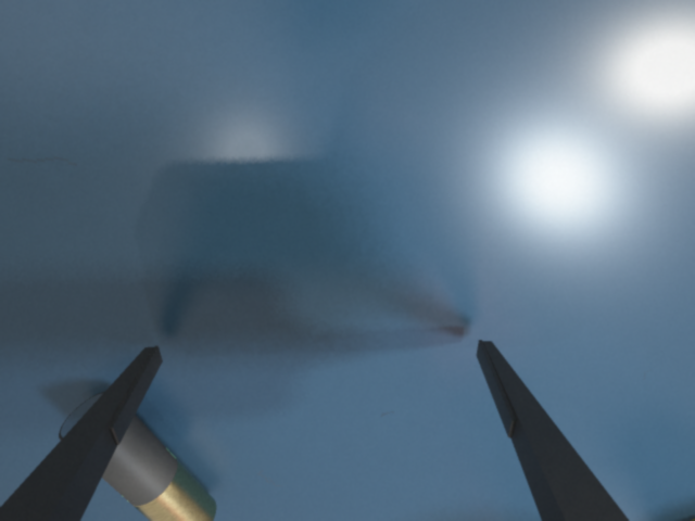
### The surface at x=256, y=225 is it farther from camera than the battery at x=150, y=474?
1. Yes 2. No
2. No

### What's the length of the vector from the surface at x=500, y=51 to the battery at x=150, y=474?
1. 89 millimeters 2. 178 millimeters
2. 178 millimeters

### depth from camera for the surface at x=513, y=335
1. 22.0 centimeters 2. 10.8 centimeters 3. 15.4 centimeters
3. 15.4 centimeters

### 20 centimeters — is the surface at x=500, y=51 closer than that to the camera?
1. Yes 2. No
1. Yes

